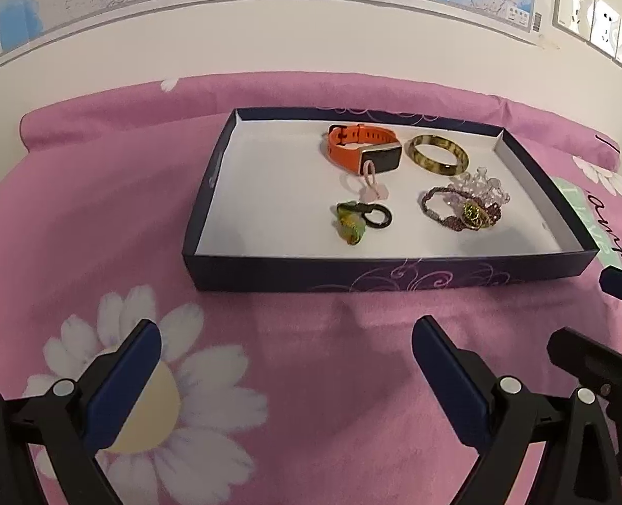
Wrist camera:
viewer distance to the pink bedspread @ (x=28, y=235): 18.8 cm
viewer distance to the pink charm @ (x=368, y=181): 23.0 cm
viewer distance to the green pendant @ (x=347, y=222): 20.1 cm
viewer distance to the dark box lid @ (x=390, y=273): 16.5 cm
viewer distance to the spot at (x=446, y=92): 33.1 cm
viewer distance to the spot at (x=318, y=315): 16.9 cm
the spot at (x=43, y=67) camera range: 26.1 cm
